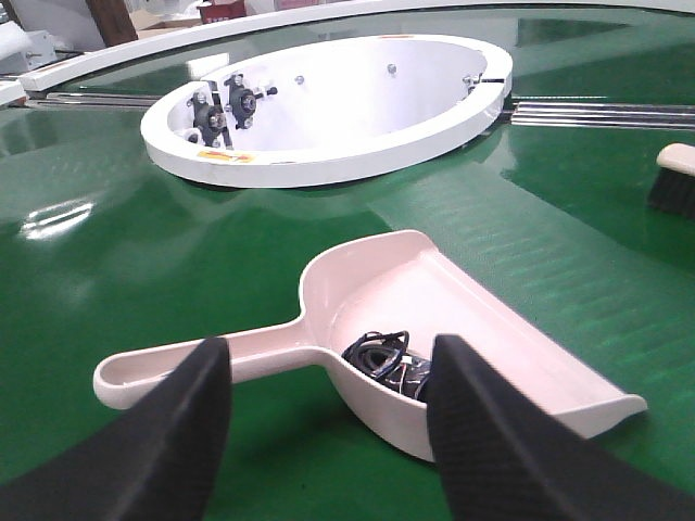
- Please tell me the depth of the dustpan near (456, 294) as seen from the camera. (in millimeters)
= 444
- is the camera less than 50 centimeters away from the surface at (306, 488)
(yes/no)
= Yes
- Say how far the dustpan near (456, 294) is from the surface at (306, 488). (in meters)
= 0.199
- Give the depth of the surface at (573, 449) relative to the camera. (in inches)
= 3.2
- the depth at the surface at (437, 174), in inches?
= 25.1
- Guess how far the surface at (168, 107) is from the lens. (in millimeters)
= 887
